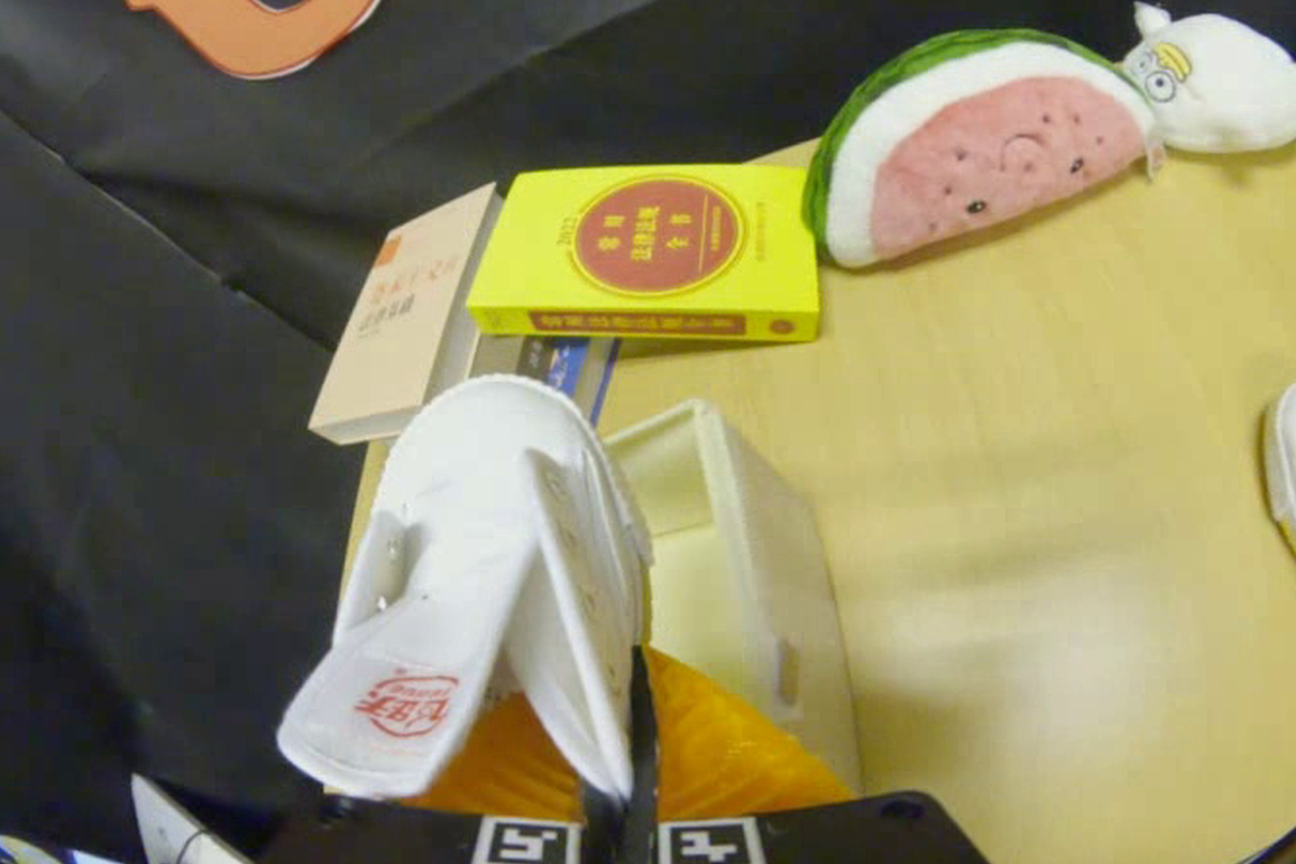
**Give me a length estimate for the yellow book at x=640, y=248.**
26.6 cm

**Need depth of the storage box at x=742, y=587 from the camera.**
22.6 cm

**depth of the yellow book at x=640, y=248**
47.7 cm

